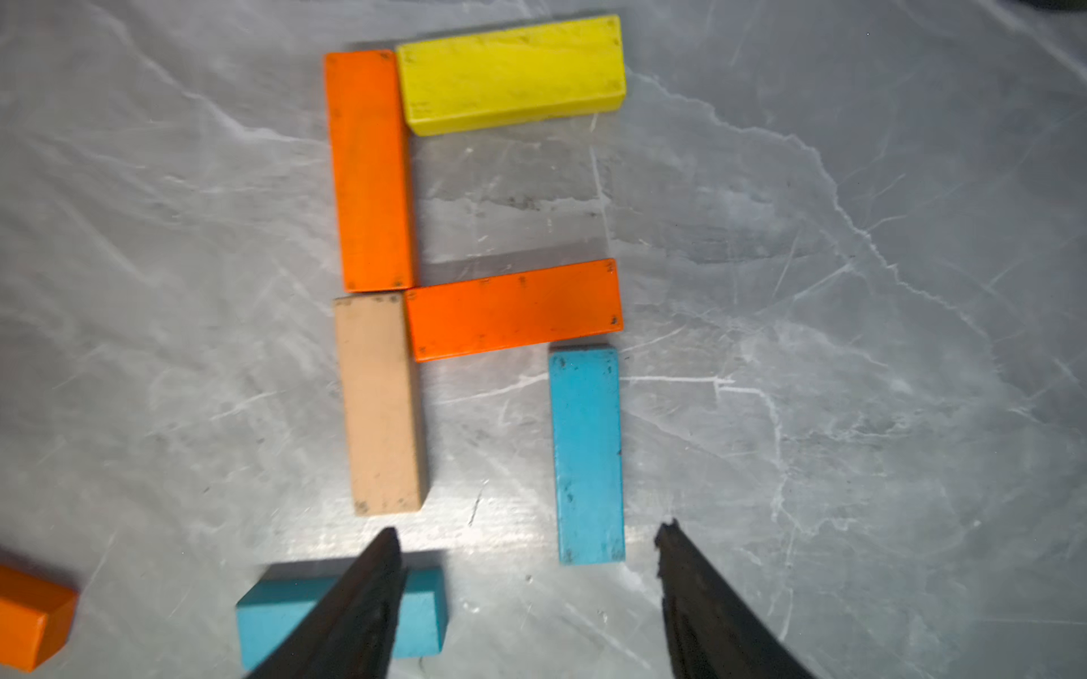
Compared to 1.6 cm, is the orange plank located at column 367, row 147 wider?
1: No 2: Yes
2

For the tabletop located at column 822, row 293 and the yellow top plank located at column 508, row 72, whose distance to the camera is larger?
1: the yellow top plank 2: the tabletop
2

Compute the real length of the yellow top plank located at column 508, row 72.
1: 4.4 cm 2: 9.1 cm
2

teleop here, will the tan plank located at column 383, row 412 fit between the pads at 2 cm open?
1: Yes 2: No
2

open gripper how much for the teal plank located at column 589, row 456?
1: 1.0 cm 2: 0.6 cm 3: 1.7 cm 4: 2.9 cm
4

